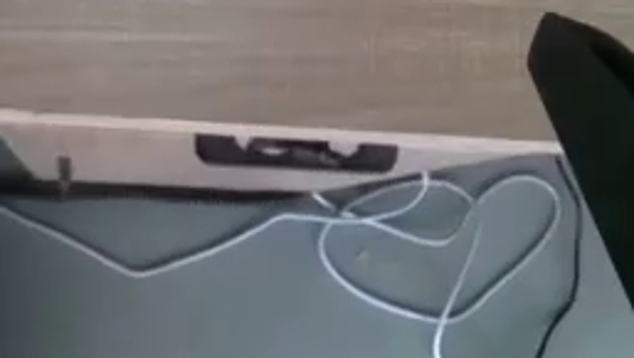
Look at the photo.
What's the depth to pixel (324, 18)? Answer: Roughly 335 millimeters.
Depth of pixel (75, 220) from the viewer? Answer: The camera is 1000 millimeters from pixel (75, 220).
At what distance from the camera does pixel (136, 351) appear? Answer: Somewhere near 1014 millimeters.
